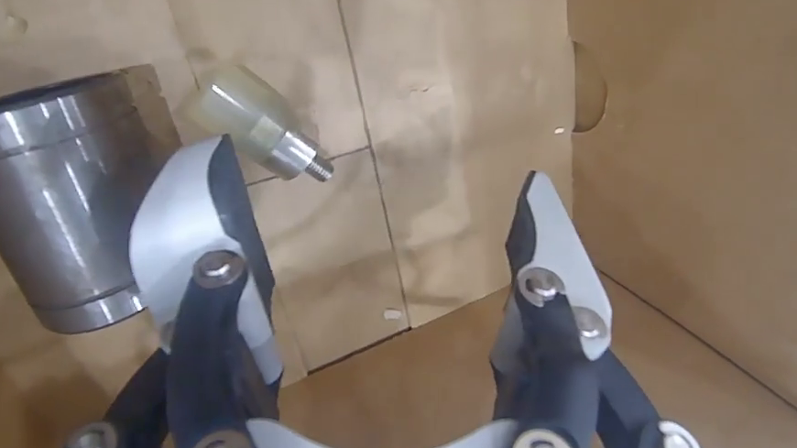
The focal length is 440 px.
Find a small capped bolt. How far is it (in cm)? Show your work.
Position in the image: (253, 125)
Edge pixels: (199, 82), (332, 168)
Span in the image = √((332 − 199)² + (168 − 82)²) = 158 px
Real span ≈ 6.2 cm
Depth = focal length × real span / span in the image = 440 × 6.2 / 158 = 17.3 cm
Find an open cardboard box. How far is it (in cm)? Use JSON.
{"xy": [754, 66], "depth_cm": 14.3}
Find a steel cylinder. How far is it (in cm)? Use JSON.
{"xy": [44, 213], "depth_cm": 11.6}
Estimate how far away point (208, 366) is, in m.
0.077
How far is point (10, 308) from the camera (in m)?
0.166
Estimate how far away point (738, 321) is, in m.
0.178
